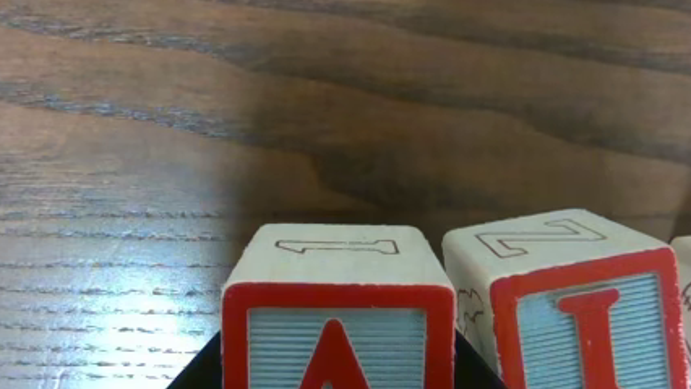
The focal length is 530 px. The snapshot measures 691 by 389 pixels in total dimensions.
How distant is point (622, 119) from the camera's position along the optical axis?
108 mm

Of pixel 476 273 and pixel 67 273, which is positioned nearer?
pixel 476 273

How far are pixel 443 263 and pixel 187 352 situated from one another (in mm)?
57

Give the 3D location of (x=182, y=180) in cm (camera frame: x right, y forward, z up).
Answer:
(-3.3, 10.5, 0.3)

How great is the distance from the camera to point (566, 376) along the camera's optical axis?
82 millimetres

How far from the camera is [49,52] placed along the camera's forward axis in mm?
100

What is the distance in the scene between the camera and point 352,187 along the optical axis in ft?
0.353

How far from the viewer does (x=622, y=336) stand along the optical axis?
0.266 feet

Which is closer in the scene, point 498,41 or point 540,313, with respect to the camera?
point 540,313

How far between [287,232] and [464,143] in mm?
42

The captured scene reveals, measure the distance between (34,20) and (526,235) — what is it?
0.335ft

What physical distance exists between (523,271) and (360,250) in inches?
0.96

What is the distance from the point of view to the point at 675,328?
0.267 ft

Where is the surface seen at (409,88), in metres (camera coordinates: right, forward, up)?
(0.013, 0.105, 0.021)

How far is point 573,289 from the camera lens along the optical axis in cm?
8.0

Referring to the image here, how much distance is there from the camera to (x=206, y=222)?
4.21 inches

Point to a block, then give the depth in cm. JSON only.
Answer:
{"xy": [338, 359], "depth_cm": 7.0}
